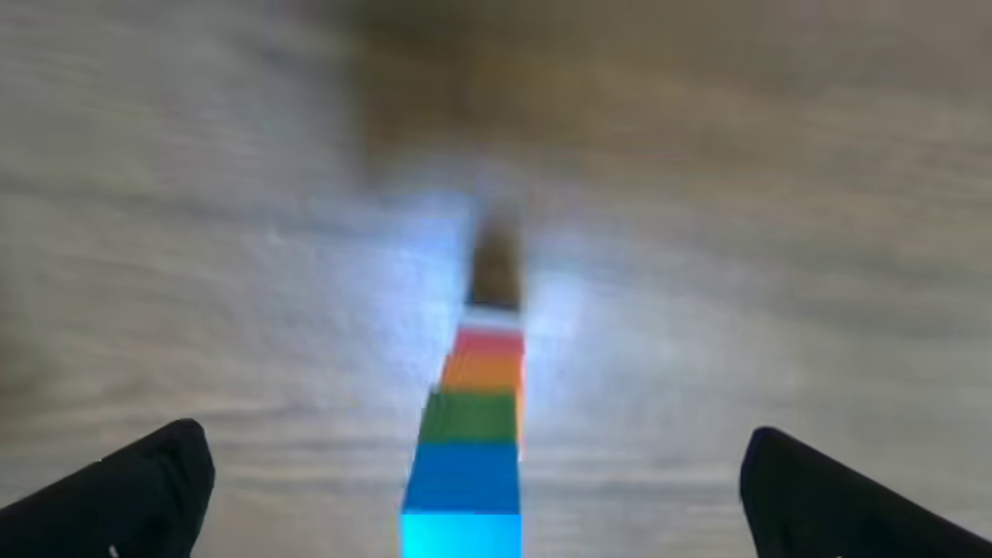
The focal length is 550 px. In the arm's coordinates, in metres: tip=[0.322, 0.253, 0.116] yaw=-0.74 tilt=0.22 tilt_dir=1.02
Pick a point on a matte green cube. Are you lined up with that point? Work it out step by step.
Matte green cube: at (465, 417)
Where the gripper would land: (491, 272)
Gap right in the image ≈ -0.004 m
Gap up in the image ≈ -0.016 m
Image right, in the arm's axes = (cos(yaw), sin(yaw)) = (cos(-0.74), sin(-0.74)) = (0.738, -0.674)
Image up, in the arm's axes = (-sin(yaw), cos(yaw)) = (0.674, 0.738)
Move = gap right × image right + gap up × image up = -0.004 × (0.738, -0.674) + (-0.016) × (0.674, 0.738) = (-0.014, -0.009) m
Target = tip + move = (0.322, 0.253) + (-0.014, -0.009) = (0.308, 0.244) m
Length of the move = √((-0.014)² + (-0.009)²) = 0.017 m
Lined up (within 0.02 m)? 0.017 < 0.02, so yes
